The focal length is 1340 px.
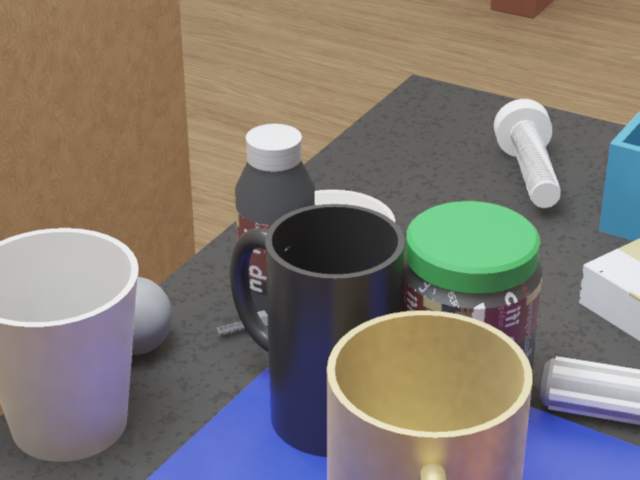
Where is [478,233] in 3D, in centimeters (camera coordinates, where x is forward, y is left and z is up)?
(64.9, -7.7, 0.3)

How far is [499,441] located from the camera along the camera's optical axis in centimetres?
54.2

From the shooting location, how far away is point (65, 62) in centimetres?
102.7

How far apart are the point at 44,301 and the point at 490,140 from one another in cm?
38.2

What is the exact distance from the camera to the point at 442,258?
2.070 feet

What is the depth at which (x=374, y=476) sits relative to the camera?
55.0 centimetres

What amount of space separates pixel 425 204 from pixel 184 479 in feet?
0.96

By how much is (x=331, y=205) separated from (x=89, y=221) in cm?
49.0

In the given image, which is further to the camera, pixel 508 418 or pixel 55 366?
pixel 55 366

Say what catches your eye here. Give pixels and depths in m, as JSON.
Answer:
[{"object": "mug", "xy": [315, 303], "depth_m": 0.617}, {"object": "cup", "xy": [67, 358], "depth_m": 0.620}]

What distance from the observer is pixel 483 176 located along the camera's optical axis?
2.963ft

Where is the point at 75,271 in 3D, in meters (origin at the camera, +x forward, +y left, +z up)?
(0.681, 0.124, -0.016)

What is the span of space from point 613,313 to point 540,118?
0.650 feet

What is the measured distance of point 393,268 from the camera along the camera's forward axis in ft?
2.04

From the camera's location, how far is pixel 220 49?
291.6 centimetres

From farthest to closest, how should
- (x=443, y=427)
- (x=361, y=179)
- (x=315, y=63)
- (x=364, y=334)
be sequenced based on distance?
(x=315, y=63) > (x=361, y=179) > (x=443, y=427) > (x=364, y=334)

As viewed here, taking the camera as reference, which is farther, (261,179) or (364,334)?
(261,179)

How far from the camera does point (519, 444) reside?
55.8cm
